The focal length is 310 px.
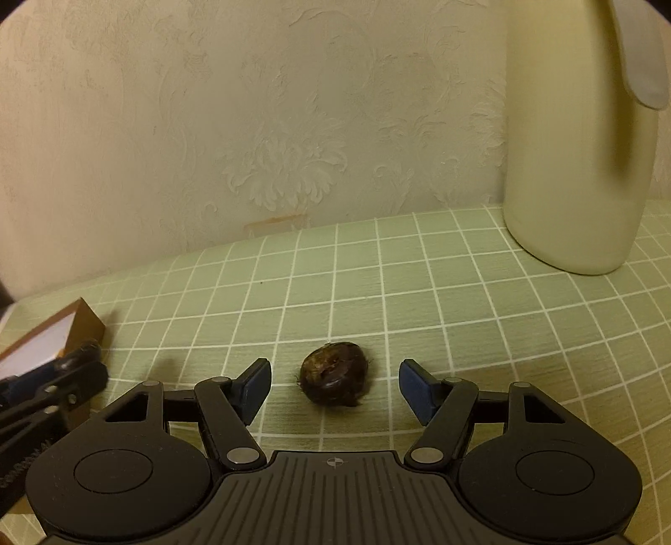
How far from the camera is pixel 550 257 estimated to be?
0.20 metres

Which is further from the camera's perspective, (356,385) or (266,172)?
(266,172)

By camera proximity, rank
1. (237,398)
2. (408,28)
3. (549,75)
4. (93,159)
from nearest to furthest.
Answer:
(237,398), (549,75), (408,28), (93,159)

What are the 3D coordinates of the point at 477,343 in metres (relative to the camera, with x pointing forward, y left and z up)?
(0.178, -0.088, -0.034)

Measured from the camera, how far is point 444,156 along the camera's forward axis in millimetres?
278

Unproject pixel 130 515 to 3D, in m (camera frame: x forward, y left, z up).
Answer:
(0.033, 0.034, -0.038)

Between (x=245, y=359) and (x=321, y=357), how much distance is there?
0.07 m

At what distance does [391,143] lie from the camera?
0.900 feet

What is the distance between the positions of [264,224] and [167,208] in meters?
0.12

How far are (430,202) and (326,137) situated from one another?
0.13 m

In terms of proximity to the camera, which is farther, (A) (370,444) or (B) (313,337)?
(B) (313,337)

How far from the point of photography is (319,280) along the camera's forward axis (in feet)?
0.83

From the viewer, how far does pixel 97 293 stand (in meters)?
0.33

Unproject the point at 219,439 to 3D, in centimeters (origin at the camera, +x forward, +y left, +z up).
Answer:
(6.2, 2.7, -3.5)

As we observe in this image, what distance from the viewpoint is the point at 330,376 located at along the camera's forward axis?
0.16m

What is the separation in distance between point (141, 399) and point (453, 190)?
319 millimetres

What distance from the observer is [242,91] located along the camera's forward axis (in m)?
0.24

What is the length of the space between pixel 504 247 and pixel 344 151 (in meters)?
0.17

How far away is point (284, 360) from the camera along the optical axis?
0.20 metres

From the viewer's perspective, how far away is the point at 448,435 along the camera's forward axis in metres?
0.06

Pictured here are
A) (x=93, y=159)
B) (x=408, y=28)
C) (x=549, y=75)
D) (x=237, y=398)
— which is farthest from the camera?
(x=93, y=159)

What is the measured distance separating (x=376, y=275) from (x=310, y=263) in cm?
6.3

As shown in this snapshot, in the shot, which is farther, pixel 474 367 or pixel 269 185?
pixel 269 185
